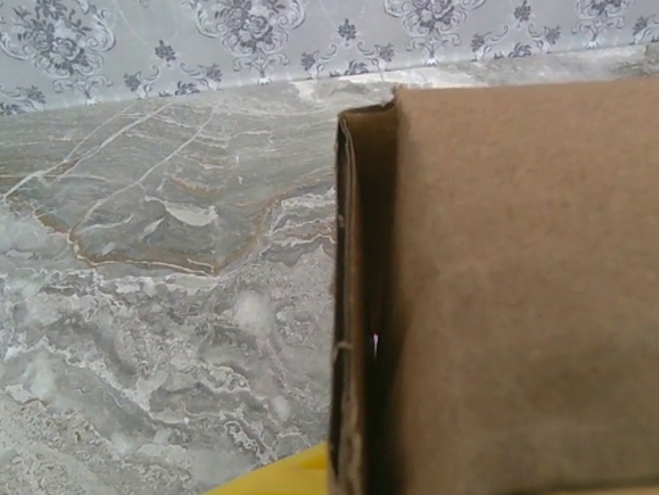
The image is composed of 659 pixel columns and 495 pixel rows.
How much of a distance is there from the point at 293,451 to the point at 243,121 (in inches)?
7.75

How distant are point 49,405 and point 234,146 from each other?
6.31 inches

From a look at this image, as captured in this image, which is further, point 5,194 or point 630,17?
point 630,17

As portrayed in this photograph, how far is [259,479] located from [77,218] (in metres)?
0.24

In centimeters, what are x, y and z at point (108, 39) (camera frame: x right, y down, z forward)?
(-13.4, -12.6, 33.0)

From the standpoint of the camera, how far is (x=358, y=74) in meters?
0.33

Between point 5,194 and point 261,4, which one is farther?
point 261,4

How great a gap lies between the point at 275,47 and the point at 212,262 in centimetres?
16.4

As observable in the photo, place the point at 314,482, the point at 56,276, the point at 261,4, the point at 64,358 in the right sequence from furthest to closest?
the point at 261,4, the point at 56,276, the point at 64,358, the point at 314,482

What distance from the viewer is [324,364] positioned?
0.703 ft

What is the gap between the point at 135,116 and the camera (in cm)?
32.7

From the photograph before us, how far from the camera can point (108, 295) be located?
0.25 meters

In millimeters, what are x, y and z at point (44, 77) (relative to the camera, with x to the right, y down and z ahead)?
(-179, -107, 345)

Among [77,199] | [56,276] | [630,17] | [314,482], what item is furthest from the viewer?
[630,17]

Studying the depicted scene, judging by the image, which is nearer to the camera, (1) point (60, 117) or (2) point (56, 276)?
(2) point (56, 276)

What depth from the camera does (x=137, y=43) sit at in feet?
1.09

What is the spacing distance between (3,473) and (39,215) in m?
0.13

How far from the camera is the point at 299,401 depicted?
0.21 metres

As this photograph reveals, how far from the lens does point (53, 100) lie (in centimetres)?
35.7

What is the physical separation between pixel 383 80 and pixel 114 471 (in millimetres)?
257

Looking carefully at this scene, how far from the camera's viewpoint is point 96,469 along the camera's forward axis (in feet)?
0.65

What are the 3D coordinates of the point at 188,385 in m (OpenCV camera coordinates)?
(-0.057, 0.057, 0.215)

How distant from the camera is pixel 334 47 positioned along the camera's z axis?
1.135 feet
